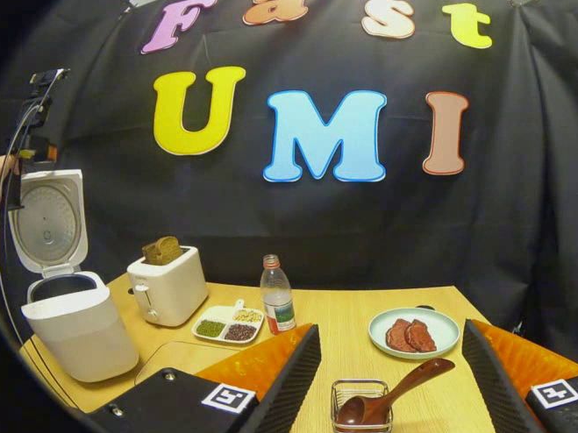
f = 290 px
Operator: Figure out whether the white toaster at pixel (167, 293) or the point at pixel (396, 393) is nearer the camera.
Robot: The point at pixel (396, 393)
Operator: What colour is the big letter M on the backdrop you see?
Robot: The big letter M is blue.
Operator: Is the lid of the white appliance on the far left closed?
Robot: No, its lid is open.
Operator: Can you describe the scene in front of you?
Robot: I'm looking at a light wooden tabletop set with kitchen items: an open white appliance, a toaster with bread in it, a divided dish, a bottle, a plate of food and a small wire basket holding a wooden utensil. Behind the table hangs a black cloth with colourful letters on it. My gripper's dark and orange fingers reach in from the bottom of the view.
